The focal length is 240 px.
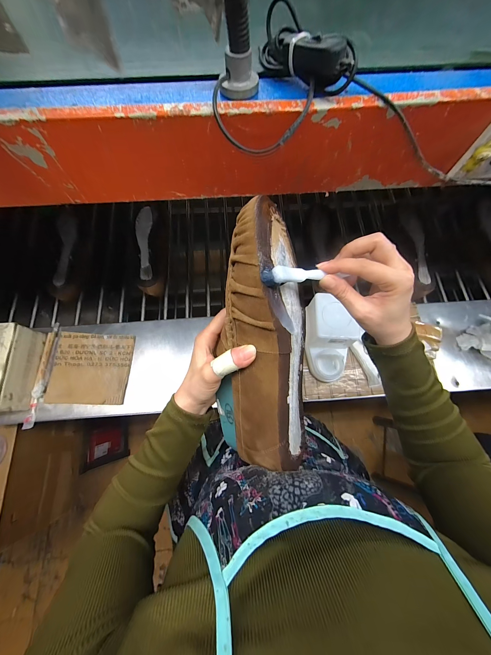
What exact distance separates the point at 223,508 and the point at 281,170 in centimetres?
35.6

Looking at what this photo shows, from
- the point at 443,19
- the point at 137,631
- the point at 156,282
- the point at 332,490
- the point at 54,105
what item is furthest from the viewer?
the point at 156,282

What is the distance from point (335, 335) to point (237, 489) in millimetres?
393

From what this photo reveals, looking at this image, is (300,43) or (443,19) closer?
(300,43)

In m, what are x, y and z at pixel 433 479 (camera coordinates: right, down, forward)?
(0.237, 0.191, 0.305)

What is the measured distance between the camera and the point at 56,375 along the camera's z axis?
61.1cm

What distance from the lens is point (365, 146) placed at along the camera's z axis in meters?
0.265

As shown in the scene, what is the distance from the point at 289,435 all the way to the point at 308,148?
12.15 inches

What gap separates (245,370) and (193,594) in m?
0.165

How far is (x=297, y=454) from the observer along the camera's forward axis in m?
0.270

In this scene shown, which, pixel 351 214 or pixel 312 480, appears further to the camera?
pixel 351 214

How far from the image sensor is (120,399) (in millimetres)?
587

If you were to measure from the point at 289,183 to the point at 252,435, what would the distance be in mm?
304

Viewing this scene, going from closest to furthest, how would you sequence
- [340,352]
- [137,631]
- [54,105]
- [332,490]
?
[137,631], [332,490], [54,105], [340,352]

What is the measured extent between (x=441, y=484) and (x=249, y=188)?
0.438 meters

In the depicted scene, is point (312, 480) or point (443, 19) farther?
point (443, 19)

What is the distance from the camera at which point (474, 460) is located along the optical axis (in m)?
0.285

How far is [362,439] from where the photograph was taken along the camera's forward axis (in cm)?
128.8

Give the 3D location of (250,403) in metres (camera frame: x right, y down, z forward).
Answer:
(0.005, 0.080, 0.253)

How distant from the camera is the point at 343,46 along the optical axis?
19.3 cm

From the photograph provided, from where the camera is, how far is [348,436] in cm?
131.9

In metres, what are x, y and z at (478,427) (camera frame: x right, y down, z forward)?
(1.291, 0.553, 1.341)

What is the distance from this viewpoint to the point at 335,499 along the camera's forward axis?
0.195m
